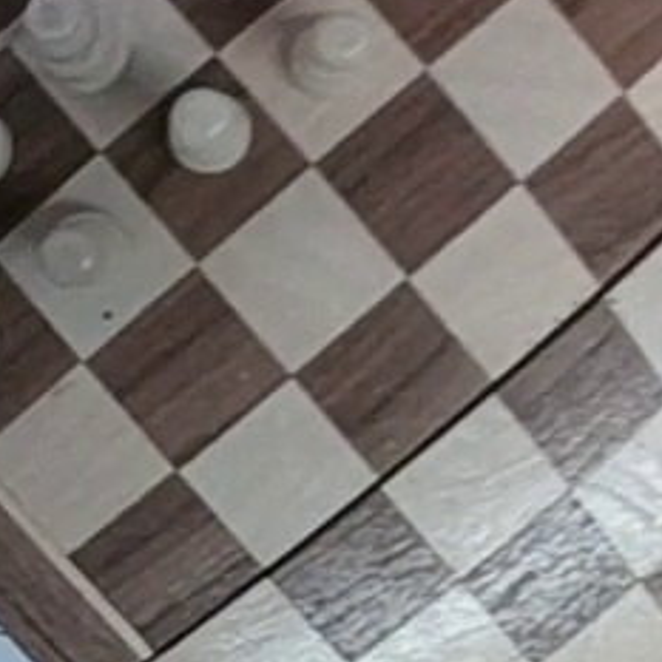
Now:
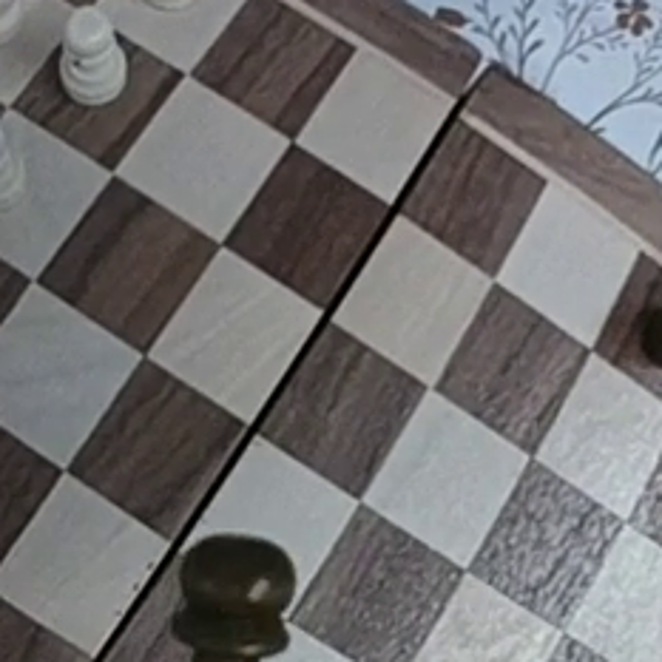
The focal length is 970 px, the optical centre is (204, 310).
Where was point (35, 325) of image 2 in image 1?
[525, 26]
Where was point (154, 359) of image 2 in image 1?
[631, 99]
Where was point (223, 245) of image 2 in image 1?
out of view
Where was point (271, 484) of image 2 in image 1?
out of view
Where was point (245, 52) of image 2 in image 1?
out of view
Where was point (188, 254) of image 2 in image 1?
out of view
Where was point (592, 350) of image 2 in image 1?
out of view
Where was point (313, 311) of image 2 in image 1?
out of view
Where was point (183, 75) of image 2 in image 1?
out of view
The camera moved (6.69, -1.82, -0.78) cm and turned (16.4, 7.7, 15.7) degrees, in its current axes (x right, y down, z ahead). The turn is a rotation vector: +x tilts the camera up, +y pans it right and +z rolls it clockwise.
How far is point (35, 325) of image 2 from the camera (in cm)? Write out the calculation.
Same point in image 1: (525, 26)
Lens distortion: too large to triangulate
Depth by eye ≈ 21.2 cm
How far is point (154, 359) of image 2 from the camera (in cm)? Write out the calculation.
Same point in image 1: (631, 99)
Lens distortion: too large to triangulate
Depth by eye ≈ 21.2 cm
